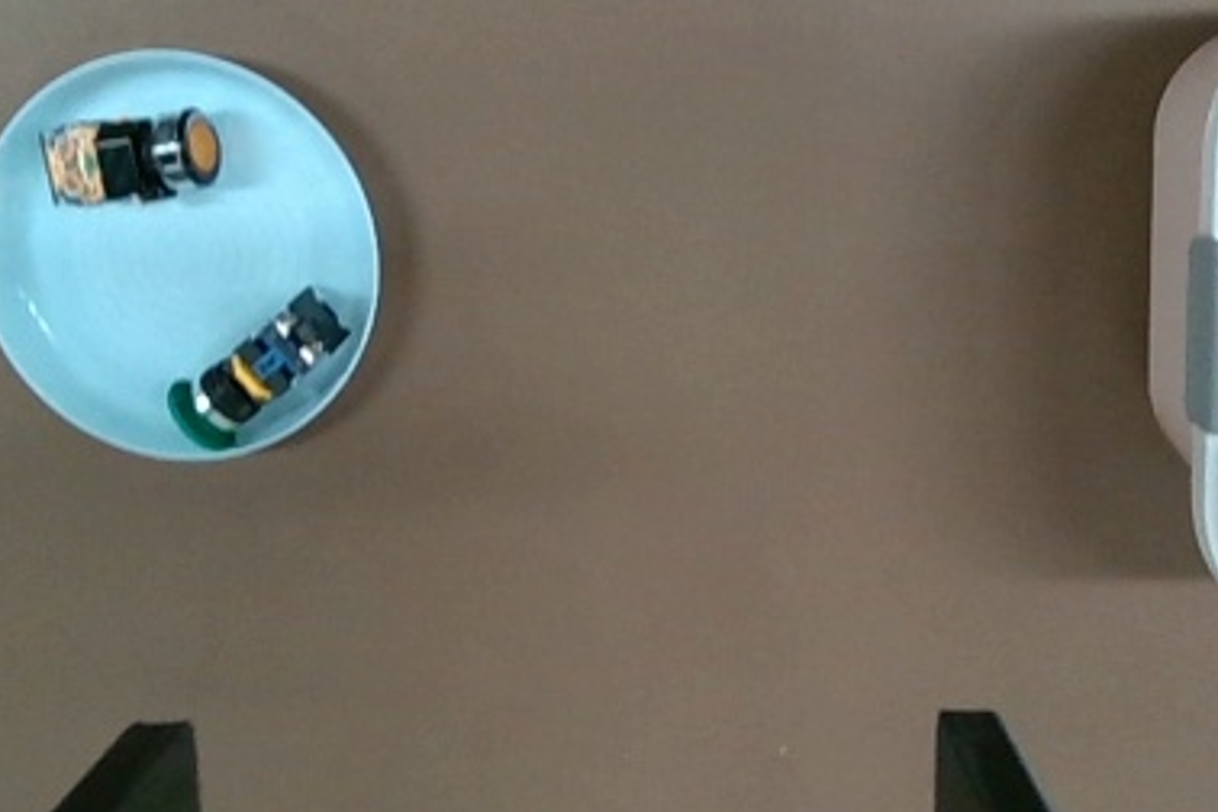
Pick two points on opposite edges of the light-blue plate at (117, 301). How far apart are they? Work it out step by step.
True span ≈ 18.4 cm
Edges: (175, 53), (175, 459)
Apparent span = 459 − 53 = 406 px
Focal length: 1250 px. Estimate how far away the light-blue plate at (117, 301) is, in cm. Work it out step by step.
Distance from the camera = focal length × true span ÷ apparent span = 1250 × 18.4 ÷ 406 = 56.7 cm
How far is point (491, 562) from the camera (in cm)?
59.1
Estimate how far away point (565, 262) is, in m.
0.56
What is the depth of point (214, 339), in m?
0.57
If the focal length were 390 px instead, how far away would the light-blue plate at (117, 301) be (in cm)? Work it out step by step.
Distance from the camera = focal length × true span ÷ apparent span = 390 × 18.4 ÷ 406 = 17.7 cm
